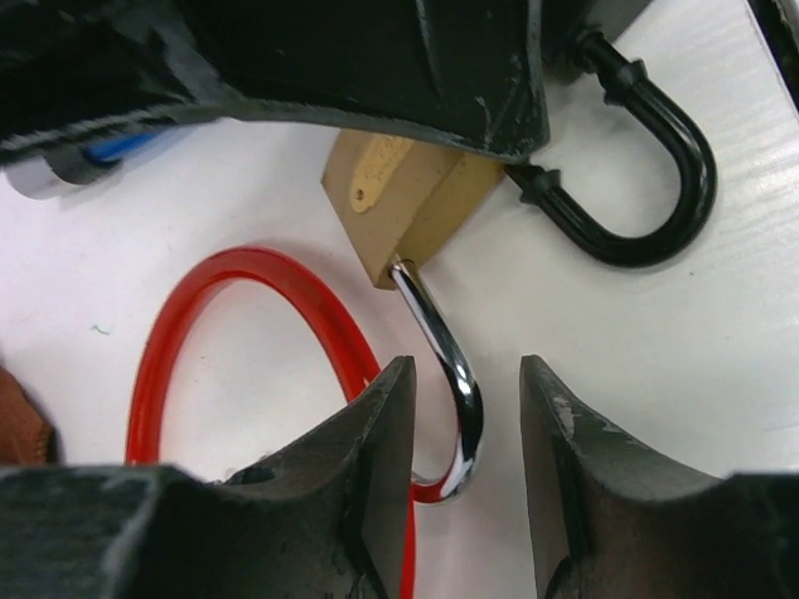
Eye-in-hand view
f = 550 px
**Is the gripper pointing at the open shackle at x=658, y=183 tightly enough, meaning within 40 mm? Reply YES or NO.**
NO

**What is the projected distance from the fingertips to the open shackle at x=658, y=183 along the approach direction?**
Close to 30 mm.

